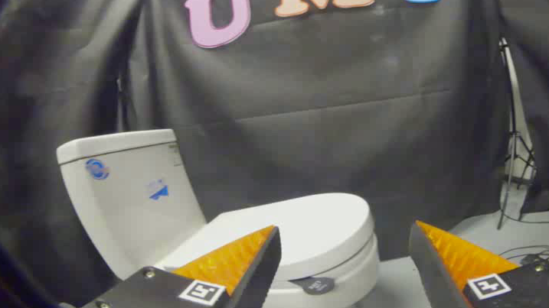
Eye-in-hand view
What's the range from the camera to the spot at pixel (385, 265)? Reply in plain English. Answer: Maybe 834 millimeters.
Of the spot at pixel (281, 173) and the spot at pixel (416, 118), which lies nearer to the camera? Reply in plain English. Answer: The spot at pixel (416, 118) is closest.
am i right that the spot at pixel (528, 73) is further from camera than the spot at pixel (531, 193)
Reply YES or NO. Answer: NO
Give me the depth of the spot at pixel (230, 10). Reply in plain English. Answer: Approximately 844 millimeters.
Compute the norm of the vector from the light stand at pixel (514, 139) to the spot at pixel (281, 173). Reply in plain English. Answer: Somewhere around 991 millimeters.
